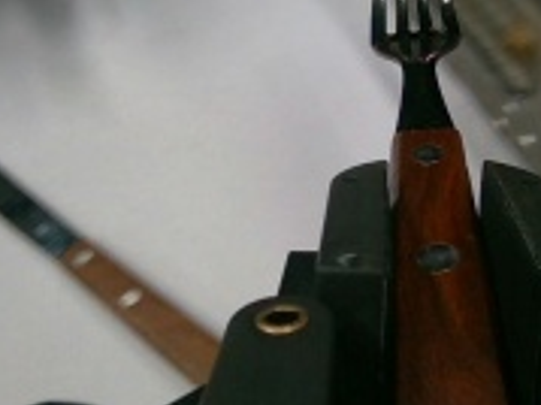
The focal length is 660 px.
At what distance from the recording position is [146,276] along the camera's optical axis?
24.9 cm

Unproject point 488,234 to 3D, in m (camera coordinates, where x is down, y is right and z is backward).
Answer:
(0.005, 0.031, -0.092)

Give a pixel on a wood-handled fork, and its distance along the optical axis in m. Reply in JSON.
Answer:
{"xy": [421, 107], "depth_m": 0.144}

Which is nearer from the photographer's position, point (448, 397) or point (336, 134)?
point (448, 397)

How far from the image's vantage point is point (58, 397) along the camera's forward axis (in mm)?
229

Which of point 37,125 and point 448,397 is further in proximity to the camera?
point 37,125

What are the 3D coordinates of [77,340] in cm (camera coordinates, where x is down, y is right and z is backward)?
(4.7, -6.5, -24.0)

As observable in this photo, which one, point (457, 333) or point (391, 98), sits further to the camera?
point (391, 98)

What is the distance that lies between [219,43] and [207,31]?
1.2 cm

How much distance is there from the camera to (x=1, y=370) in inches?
9.43

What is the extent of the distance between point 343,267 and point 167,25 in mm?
278

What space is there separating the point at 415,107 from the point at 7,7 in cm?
28.7

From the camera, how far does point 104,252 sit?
10.18 inches

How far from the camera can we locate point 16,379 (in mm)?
236

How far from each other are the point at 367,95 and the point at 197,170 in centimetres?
7.8

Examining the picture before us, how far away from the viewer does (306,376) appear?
6.2 centimetres

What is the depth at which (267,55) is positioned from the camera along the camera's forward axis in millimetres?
303

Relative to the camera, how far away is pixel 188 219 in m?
0.259
